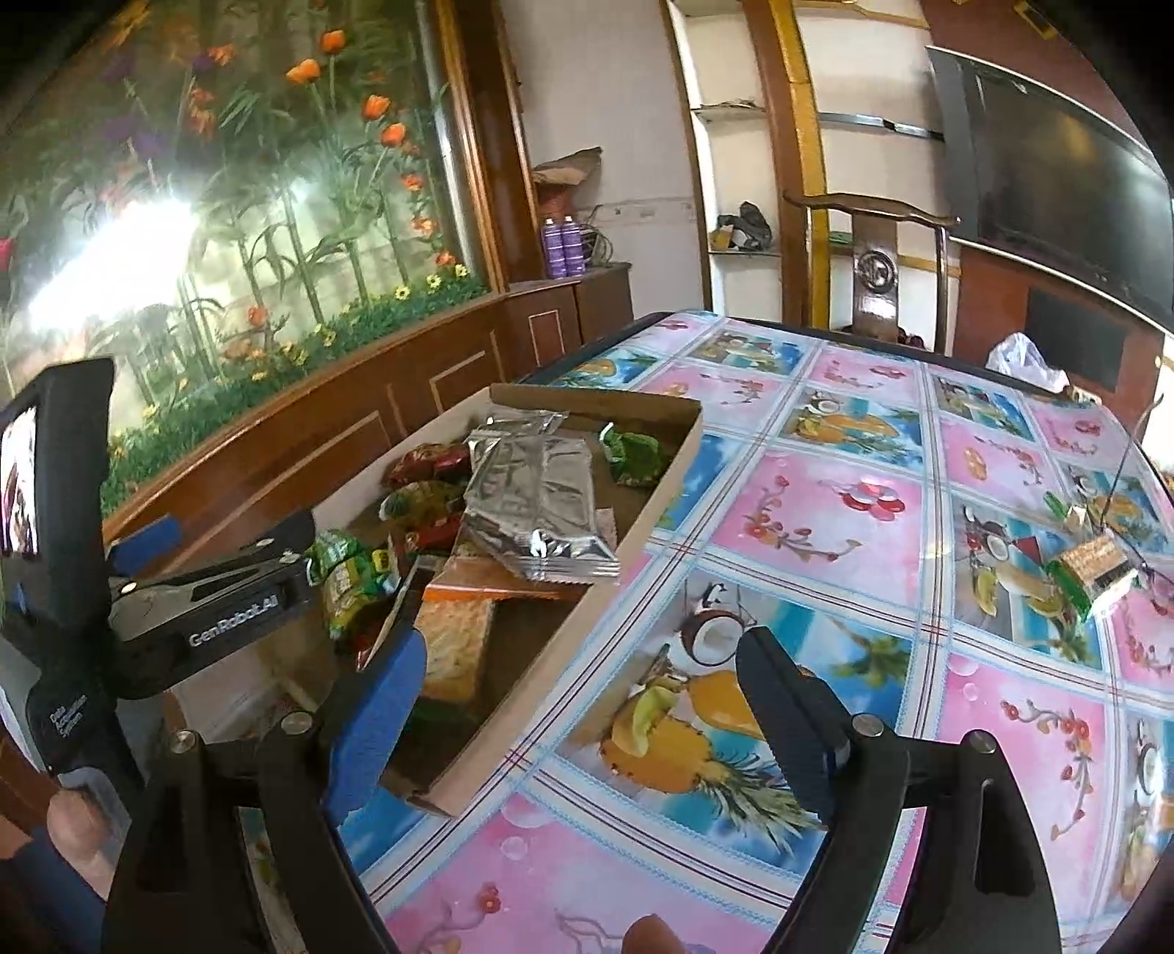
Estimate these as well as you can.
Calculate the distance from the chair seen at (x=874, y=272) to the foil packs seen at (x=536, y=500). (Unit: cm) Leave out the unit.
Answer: 112.1
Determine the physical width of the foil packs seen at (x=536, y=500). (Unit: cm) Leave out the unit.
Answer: 5.8
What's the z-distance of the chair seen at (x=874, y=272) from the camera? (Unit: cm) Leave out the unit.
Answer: 82.0
